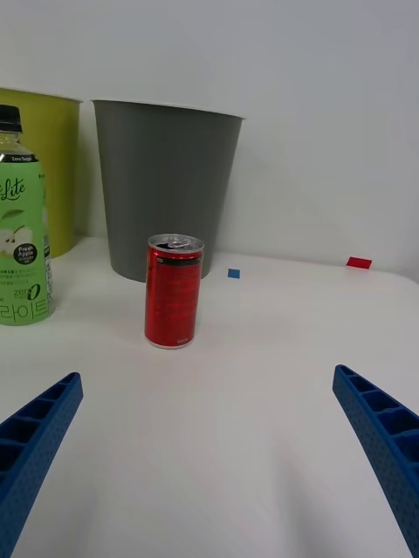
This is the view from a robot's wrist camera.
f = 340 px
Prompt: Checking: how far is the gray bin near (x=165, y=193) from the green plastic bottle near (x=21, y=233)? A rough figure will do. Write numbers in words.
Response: Seventeen centimetres.

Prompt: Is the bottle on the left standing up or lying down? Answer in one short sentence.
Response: The bottle is standing upright.

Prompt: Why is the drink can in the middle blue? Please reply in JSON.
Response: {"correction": "The can is not blue; it is red."}

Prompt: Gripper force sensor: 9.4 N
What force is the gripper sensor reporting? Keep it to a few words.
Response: 9.4 N

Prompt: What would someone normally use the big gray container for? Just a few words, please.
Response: Holding trash

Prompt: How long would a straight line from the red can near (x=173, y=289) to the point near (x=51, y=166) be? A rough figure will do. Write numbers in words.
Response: Thirty centimetres.

